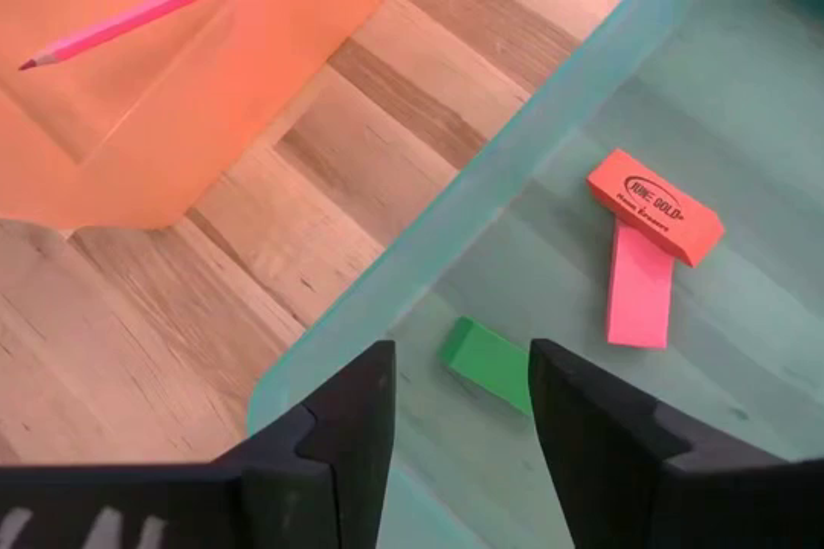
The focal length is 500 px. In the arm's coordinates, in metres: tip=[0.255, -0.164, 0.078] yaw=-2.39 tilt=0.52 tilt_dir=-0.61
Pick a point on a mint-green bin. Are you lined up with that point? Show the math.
Mint-green bin: pixel (778, 182)
Spot straight below the gripper: (473, 355)
Error right in the image ≈ 0.120 m
Error up in the image ≈ 0.067 m
Image right, in the arm's axes = (cos(yaw), sin(yaw)) = (cos(-2.39), sin(-2.39)) = (-0.731, -0.683)
Image up, in the arm's axes = (-sin(yaw), cos(yaw)) = (0.683, -0.731)
Move = error right × image right + error up × image up = 0.120 × (-0.731, -0.683) + 0.067 × (0.683, -0.731) = (-0.042, -0.131) m
Goal = tip + move = (0.255, -0.164) + (-0.042, -0.131) = (0.213, -0.295) m
Length of the move = √((-0.042)² + (-0.131)²) = 0.138 m
Lined up (within 0.02 m)? 0.138 ≥ 0.02, so no
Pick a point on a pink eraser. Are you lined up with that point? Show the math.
Pink eraser: pixel (638, 287)
Spot straight below the gripper: (473, 355)
Error right in the image ≈ 0.062 m
Error up in the image ≈ 0.025 m
Image right, in the arm's axes = (cos(yaw), sin(yaw)) = (cos(-2.39), sin(-2.39)) = (-0.731, -0.683)
Image up, in the arm's axes = (-sin(yaw), cos(yaw)) = (0.683, -0.731)
Move = error right × image right + error up × image up = 0.062 × (-0.731, -0.683) + 0.025 × (0.683, -0.731) = (-0.028, -0.061) m
Goal = tip + move = (0.255, -0.164) + (-0.028, -0.061) = (0.227, -0.225) m
Length of the move = √((-0.028)² + (-0.061)²) = 0.067 m
Lined up (within 0.02 m)? 0.067 ≥ 0.02, so no
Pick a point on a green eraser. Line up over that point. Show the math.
Green eraser: pixel (487, 363)
Spot straight below the gripper: (473, 355)
Error right in the image ≈ 0.006 m
Error up in the image ≈ -0.003 m
Image right, in the arm's axes = (cos(yaw), sin(yaw)) = (cos(-2.39), sin(-2.39)) = (-0.731, -0.683)
Image up, in the arm's axes = (-sin(yaw), cos(yaw)) = (0.683, -0.731)
Move = error right × image right + error up × image up = 0.006 × (-0.731, -0.683) + (-0.003) × (0.683, -0.731) = (-0.006, -0.002) m
Goal = tip + move = (0.255, -0.164) + (-0.006, -0.002) = (0.249, -0.166) m
Length of the move = √((-0.006)² + (-0.002)²) = 0.006 m
Lined up to begin with (within 0.02 m)? 0.006 < 0.02, so yes
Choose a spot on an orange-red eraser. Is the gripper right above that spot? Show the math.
Orange-red eraser: pixel (653, 205)
Spot straight below the gripper: (473, 355)
Error right in the image ≈ 0.067 m
Error up in the image ≈ 0.055 m
Image right, in the arm's axes = (cos(yaw), sin(yaw)) = (cos(-2.39), sin(-2.39)) = (-0.731, -0.683)
Image up, in the arm's axes = (-sin(yaw), cos(yaw)) = (0.683, -0.731)
Move = error right × image right + error up × image up = 0.067 × (-0.731, -0.683) + 0.055 × (0.683, -0.731) = (-0.011, -0.086) m
Goal = tip + move = (0.255, -0.164) + (-0.011, -0.086) = (0.244, -0.250) m
Length of the move = √((-0.011)² + (-0.086)²) = 0.087 m
Lined up (within 0.02 m)? 0.087 ≥ 0.02, so no
